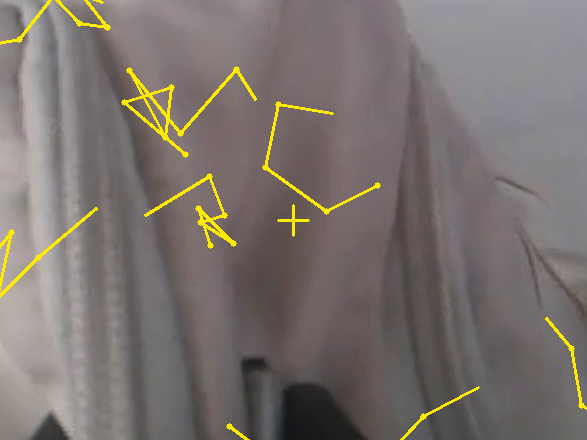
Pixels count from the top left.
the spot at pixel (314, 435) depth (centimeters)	10.2
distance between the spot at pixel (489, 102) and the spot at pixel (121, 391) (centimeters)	26.9
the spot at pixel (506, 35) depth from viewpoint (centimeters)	35.4
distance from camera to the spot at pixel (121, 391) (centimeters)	9.4
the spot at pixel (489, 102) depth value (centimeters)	34.2
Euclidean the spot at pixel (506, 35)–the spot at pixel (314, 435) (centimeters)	27.8
